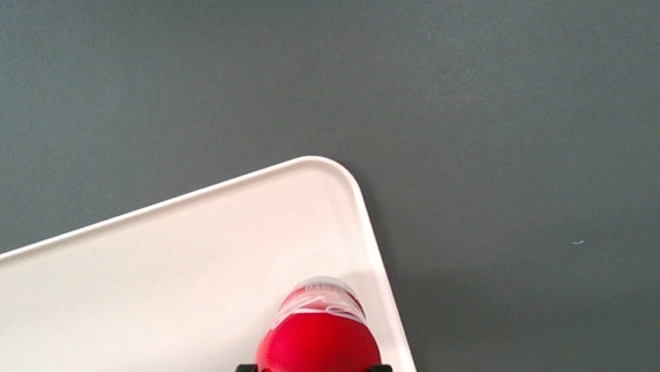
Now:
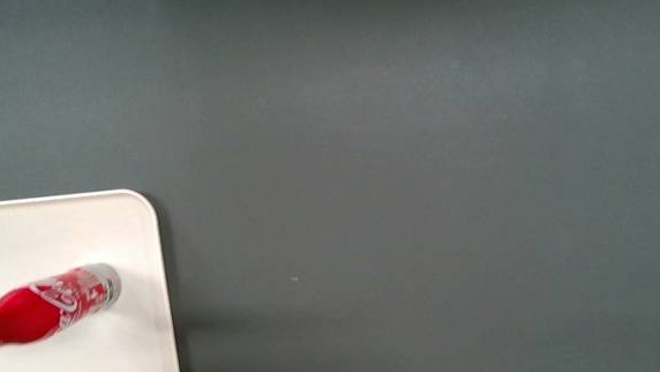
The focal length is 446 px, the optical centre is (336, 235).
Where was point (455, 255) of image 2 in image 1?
out of view
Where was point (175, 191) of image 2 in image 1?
[375, 144]
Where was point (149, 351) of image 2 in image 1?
out of view
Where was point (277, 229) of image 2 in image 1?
[537, 170]
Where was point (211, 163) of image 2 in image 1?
[422, 91]
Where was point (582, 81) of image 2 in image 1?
out of view
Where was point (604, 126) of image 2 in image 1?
out of view
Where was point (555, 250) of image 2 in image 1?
out of view
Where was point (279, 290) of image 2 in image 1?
[556, 262]
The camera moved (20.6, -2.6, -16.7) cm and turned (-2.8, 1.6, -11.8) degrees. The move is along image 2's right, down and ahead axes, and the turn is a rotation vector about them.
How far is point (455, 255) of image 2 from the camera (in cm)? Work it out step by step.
In image 1: out of view, so can't triangulate
Estimated depth ~ 48.7 cm
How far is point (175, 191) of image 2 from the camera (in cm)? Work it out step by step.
In image 1: (375, 144)
Lens distortion: small
With the camera's turn undone = (375, 144) rotated by (2.8, -1.6, 11.8) degrees = (383, 130)
Disparity in x = 383 - 175 = 208 px
Pixels from centre = 383 - 336 = 47 px
Depth = (focal length * move right - pixels from centre * move ahead) / disparity = (446 * 20.6 - 47 * (-16.7)) / 208 = (9187.6 - (-784.9)) / 208 = 9972.5 / 208 = 47.9 cm
